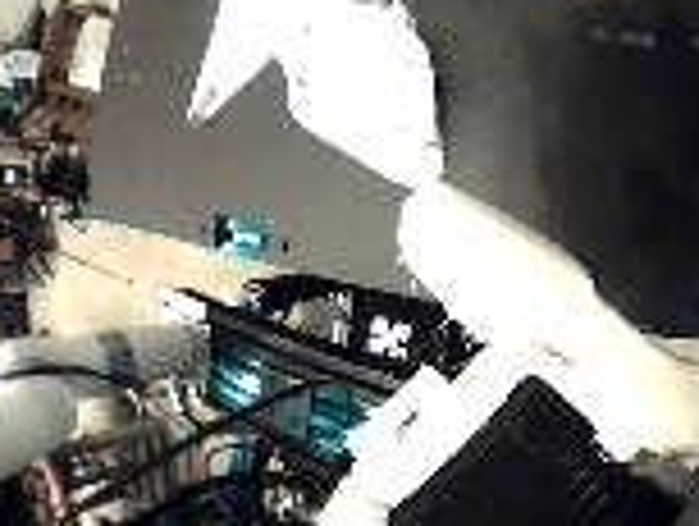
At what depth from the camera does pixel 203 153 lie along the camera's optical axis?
43.3 cm

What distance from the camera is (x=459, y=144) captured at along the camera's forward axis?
27.1 cm

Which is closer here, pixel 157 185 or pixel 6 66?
pixel 157 185

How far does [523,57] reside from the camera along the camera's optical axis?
234 mm

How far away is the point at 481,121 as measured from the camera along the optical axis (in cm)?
25.9

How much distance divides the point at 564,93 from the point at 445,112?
0.099 metres

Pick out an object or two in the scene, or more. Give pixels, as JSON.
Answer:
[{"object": "white cloth", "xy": [335, 20]}]

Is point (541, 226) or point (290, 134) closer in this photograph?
point (541, 226)

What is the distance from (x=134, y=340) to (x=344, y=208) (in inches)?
15.70

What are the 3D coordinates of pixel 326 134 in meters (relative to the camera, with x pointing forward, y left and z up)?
(0.326, 0.021, 0.126)

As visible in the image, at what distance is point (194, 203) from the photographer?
44.6 cm

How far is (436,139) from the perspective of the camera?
0.859ft

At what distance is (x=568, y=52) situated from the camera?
0.215 m

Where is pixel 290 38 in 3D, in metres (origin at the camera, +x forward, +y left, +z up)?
(0.326, 0.062, 0.246)

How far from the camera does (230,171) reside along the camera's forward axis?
405mm

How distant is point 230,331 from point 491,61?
513mm

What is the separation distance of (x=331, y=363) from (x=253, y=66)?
0.393m

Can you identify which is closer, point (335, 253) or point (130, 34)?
point (335, 253)
